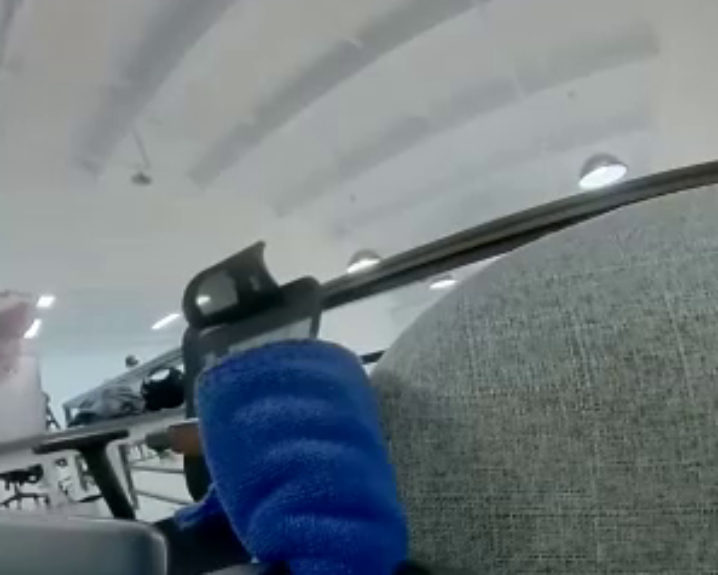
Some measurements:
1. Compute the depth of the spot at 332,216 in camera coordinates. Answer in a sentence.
Its depth is about 5.80 m.
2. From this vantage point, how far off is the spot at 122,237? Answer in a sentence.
It's 4.39 m away.
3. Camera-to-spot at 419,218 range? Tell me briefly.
6.11 m or so.
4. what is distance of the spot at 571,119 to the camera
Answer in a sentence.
It's about 4.21 m away.
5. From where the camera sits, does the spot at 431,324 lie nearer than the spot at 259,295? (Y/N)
Y
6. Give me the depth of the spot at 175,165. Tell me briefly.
3.98 m, roughly.
